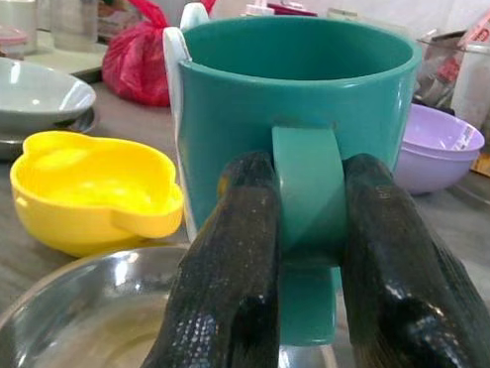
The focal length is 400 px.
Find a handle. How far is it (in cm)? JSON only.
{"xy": [308, 164], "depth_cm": 8.6}
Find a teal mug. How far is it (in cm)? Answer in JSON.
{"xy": [310, 91], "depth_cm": 9.4}
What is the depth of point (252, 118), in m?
0.100
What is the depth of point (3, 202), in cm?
32.2
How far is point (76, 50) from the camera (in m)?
0.732
